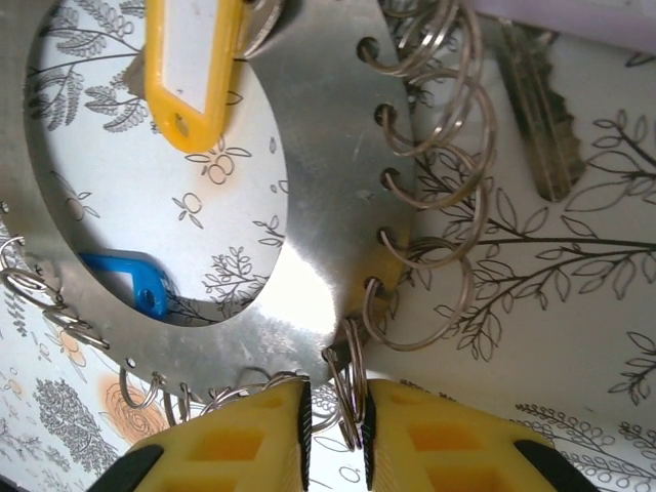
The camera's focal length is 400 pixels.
I want to know how far the spot at (254, 304) is from the camera.
=> About 10 cm
i need the depth for the spot at (554, 272)
=> About 7 cm
What's the distance to the spot at (52, 157) from the camera position?
=> About 12 cm
How far away does the spot at (34, 271) sit from the point where this was shot?
=> About 14 cm
Give me the direct distance from the spot at (52, 157) to the spot at (34, 271).
=> About 4 cm
